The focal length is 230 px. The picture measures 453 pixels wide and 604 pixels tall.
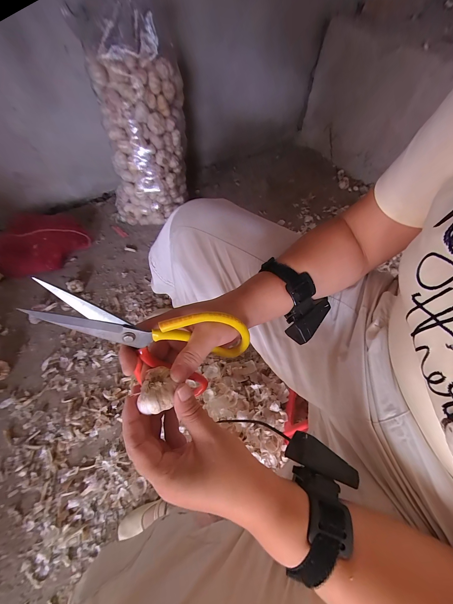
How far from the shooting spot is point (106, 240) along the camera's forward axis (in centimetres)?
111.2

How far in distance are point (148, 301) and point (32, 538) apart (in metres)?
0.700

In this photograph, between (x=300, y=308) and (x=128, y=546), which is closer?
(x=300, y=308)

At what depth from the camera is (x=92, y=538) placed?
55.1 centimetres

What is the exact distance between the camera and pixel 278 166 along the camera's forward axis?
1.282 meters

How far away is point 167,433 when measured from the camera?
0.762 ft

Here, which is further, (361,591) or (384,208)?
(384,208)

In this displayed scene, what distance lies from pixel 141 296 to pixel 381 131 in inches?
49.47

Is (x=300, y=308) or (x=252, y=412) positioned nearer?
(x=300, y=308)

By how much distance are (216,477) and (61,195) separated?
4.634ft

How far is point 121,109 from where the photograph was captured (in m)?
0.835

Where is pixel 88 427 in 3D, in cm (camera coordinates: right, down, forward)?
(-39.4, 37.1, 67.5)

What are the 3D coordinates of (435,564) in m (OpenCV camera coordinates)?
(0.165, 0.207, 0.156)

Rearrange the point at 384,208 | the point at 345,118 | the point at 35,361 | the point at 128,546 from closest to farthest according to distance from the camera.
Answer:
the point at 384,208, the point at 128,546, the point at 35,361, the point at 345,118

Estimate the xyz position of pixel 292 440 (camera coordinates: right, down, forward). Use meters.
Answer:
(0.070, 0.145, 0.226)

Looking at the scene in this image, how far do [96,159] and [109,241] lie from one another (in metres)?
0.359

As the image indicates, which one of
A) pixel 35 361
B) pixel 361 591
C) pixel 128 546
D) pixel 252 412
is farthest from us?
pixel 35 361

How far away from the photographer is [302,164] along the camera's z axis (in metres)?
1.273

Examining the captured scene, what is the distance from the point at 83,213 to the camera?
1162mm

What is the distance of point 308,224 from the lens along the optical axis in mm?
1075

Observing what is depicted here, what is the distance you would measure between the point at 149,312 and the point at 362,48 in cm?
126.9

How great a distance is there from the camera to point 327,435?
0.304 meters

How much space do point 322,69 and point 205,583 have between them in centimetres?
165.1
